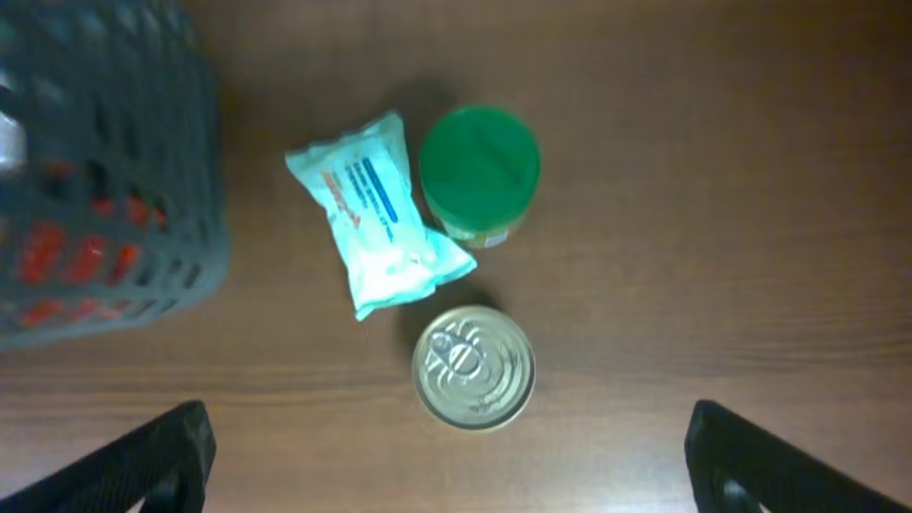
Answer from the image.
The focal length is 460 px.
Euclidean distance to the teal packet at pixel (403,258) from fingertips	0.210 meters
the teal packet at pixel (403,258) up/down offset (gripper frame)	Down 0.056 meters
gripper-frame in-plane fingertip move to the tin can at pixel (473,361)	Right 0.012 meters, then down 0.107 meters
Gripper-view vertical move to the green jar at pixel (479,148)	Up
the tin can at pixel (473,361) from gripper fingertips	0.194 meters
